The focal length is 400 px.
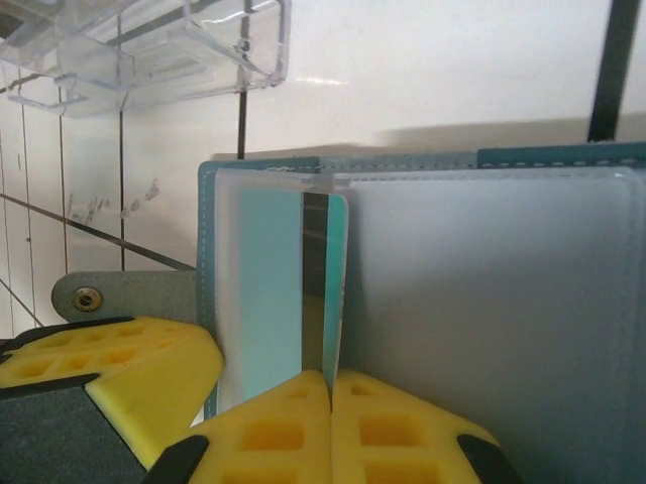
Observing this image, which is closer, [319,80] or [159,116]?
[319,80]

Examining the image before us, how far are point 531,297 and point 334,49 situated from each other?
0.077 meters

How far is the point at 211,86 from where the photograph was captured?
0.140m

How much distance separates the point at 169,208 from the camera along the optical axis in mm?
169

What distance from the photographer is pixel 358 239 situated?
0.087m

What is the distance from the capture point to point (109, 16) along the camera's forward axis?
0.193 m

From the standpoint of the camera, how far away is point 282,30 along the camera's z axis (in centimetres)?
11.5

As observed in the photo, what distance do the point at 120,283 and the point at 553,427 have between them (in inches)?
5.48

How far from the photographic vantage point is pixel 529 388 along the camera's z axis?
0.217ft

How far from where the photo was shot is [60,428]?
10.5 cm

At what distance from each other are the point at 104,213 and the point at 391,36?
19.0 centimetres

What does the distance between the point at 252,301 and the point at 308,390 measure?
0.044m

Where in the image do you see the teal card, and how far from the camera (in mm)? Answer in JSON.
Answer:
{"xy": [260, 292], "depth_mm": 115}

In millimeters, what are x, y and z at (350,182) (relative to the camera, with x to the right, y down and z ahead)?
(6, -14, 88)

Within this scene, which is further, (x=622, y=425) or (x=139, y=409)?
(x=139, y=409)

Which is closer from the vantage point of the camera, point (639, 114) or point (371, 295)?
point (639, 114)

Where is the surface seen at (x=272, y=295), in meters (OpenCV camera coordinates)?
(-0.014, 0.014, 0.111)

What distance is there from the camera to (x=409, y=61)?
0.290 feet
